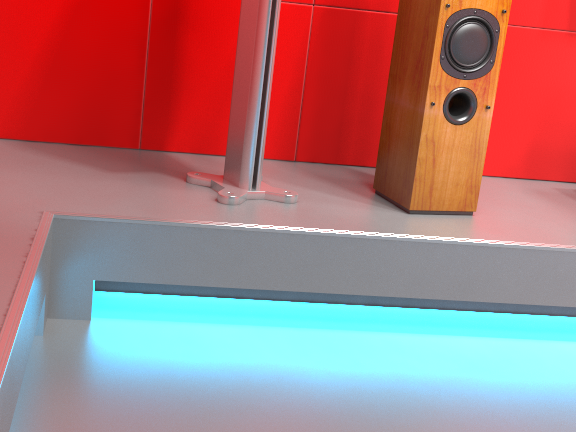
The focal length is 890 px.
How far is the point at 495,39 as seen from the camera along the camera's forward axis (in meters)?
2.31

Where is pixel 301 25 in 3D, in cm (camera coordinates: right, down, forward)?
(4, -59, 275)

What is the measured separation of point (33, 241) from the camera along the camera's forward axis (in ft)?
5.84

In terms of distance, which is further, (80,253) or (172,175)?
(172,175)

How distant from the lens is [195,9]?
2.68 m

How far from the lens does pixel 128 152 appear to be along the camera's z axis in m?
2.71

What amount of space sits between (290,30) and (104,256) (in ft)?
3.51

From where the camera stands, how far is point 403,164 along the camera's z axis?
240 cm

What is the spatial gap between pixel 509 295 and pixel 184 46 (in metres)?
1.22

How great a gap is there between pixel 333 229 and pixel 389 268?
0.54ft

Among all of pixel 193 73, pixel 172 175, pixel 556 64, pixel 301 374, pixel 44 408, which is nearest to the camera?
pixel 44 408

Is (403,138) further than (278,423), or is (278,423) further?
(403,138)

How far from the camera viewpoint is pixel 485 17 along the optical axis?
2.28 metres

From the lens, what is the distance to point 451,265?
2.18 meters

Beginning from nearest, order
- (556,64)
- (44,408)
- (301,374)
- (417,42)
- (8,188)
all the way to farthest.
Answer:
1. (44,408)
2. (301,374)
3. (8,188)
4. (417,42)
5. (556,64)

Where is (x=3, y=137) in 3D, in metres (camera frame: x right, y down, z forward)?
(-0.88, -0.24, 2.69)

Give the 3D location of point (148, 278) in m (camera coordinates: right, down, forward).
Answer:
(-0.33, 0.15, 2.06)

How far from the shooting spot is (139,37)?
8.77 ft

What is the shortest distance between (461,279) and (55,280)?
38.3 inches

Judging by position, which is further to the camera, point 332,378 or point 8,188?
point 8,188

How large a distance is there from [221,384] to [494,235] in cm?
84

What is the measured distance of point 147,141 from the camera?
2766 mm

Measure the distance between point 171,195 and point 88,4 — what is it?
0.74m
